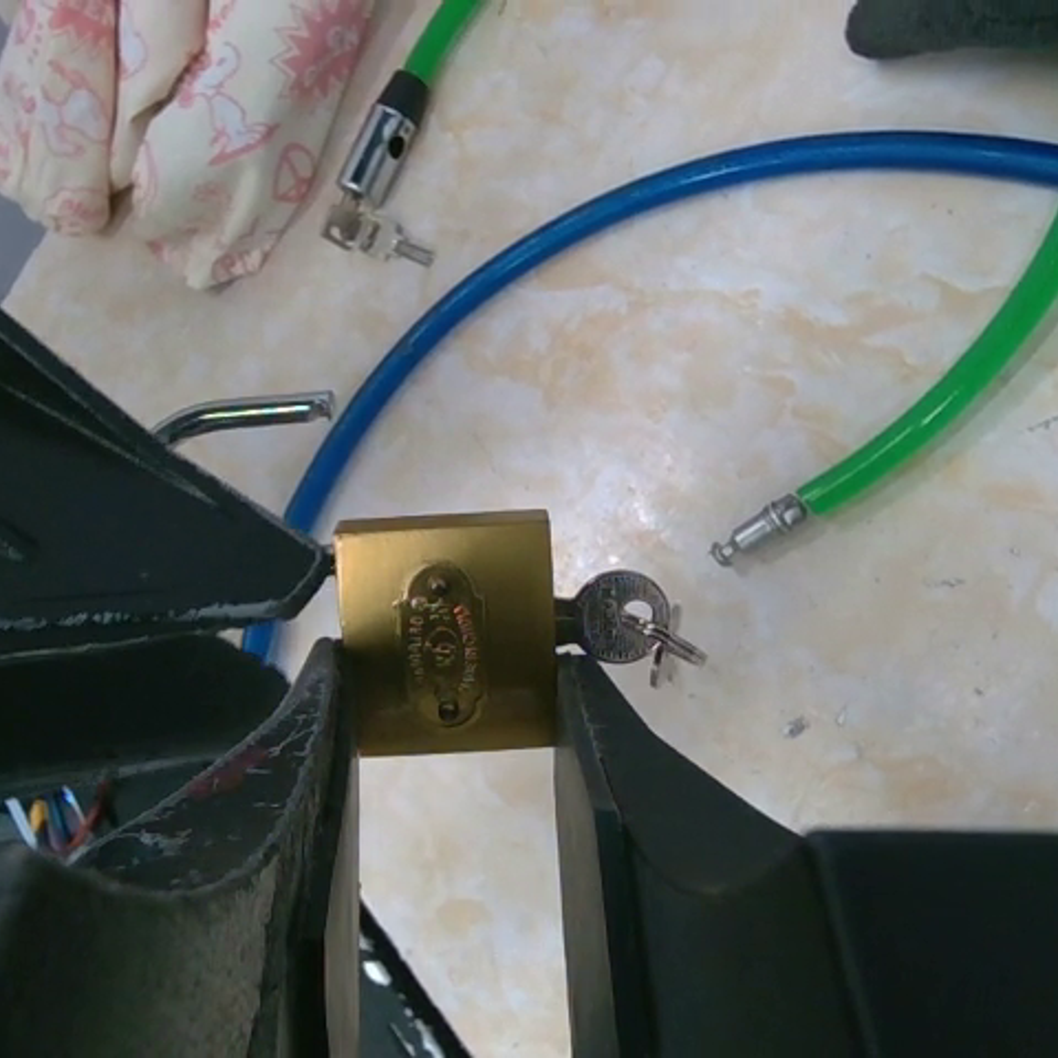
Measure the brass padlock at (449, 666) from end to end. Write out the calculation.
True size ~ 3.4 cm
Endpoints: (441, 517), (454, 750)
Apparent size = sqrt((454 - 441)**2 + (750 - 517)**2) = 233 px
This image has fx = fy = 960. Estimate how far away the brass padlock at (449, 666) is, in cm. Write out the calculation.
Depth = focal length * true size / apparent size = 960 * 3.4 / 233 = 14.0 cm
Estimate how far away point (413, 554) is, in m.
0.135
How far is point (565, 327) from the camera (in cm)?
37.5
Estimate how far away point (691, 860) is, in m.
0.070
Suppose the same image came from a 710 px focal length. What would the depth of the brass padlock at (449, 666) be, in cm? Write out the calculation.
Depth = focal length * true size / apparent size = 710 * 3.4 / 233 = 10.4 cm
